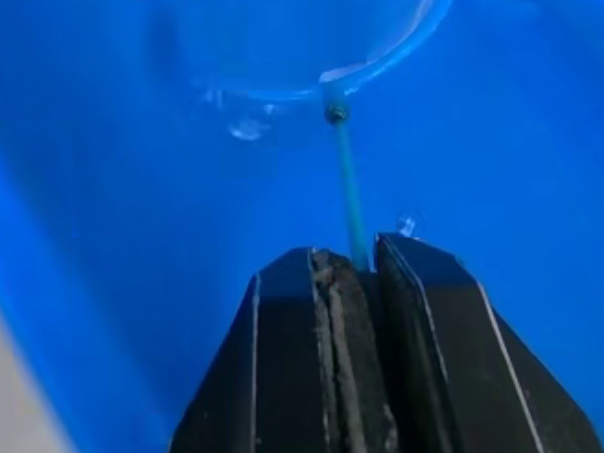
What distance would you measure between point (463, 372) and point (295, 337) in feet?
0.051

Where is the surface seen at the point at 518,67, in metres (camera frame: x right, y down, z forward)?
(0.061, -0.045, 0.202)

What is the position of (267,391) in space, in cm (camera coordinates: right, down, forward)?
(-0.3, 1.4, 6.3)

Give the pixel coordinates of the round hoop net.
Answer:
(308, 4)

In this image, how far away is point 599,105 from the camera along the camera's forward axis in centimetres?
20.7

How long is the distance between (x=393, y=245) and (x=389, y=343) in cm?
1.3

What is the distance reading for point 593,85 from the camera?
20.8cm

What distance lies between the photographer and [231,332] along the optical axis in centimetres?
7.0

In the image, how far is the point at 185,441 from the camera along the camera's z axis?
0.205 ft

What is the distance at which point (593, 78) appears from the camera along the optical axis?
20.9 centimetres

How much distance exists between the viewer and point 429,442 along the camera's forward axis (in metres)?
0.062

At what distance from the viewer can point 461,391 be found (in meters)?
0.063

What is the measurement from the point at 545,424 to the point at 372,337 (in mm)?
17

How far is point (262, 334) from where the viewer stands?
69mm
